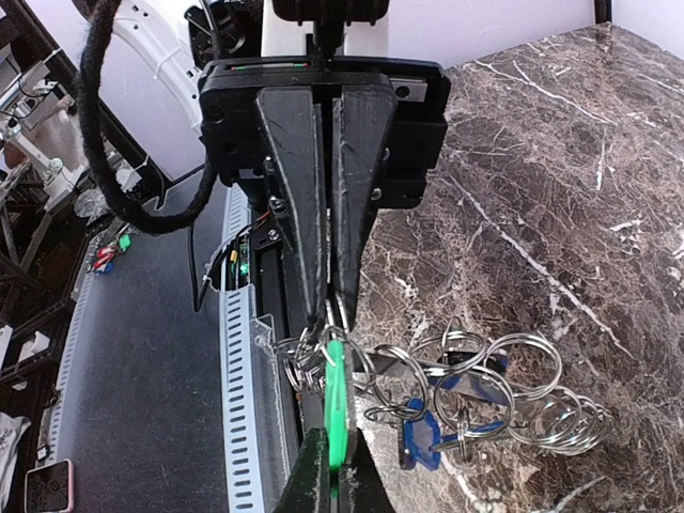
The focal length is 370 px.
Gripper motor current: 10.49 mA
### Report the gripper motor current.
10.49 mA

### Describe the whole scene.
A black two-fingered gripper points down over a bunch of metal rings with blue and green pieces attached, next to a brown marble-patterned surface with pale veins. To the left are a dark grey surface, a perforated light-coloured metal strip and some cables. Cluttered equipment and a phone-like object sit at the far left.

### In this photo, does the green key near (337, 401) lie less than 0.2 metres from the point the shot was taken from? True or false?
True.

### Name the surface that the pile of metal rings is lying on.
A brown marble-patterned surface

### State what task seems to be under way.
The gripper seems to be picking up or handling a bunch of keys on metal rings.

